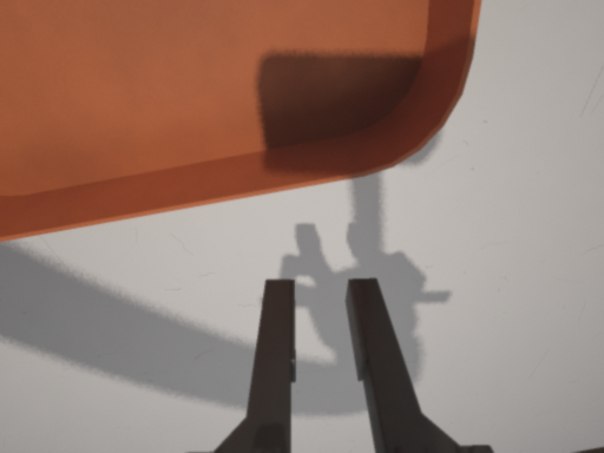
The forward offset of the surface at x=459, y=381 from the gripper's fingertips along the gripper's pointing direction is 89 millimetres.
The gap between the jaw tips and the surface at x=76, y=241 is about 161 millimetres.
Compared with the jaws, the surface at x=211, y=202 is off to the left.
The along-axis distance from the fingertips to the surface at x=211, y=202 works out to 36 millimetres.
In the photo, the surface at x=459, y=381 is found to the right of the gripper.
